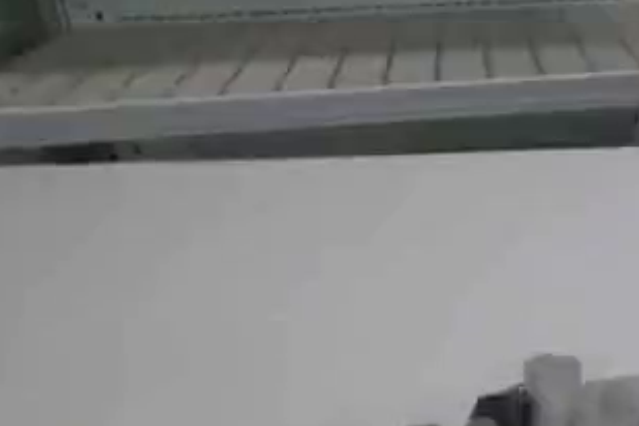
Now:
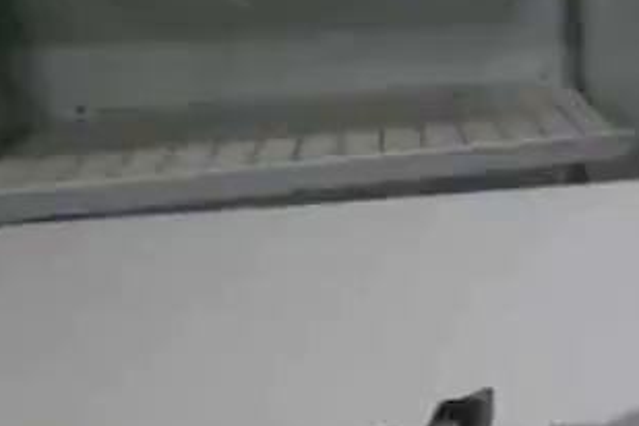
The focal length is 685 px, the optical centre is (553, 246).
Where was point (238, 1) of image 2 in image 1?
out of view
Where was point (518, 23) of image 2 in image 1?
out of view
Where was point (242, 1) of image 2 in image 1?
out of view
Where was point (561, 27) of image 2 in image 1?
out of view
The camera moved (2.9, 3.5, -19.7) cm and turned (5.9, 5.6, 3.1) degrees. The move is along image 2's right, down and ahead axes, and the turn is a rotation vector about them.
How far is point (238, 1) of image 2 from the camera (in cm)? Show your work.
In image 1: out of view, so can't triangulate
Depth by eye: about 114.7 cm
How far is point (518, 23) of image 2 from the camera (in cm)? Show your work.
In image 1: out of view, so can't triangulate
Depth by eye: about 128.4 cm
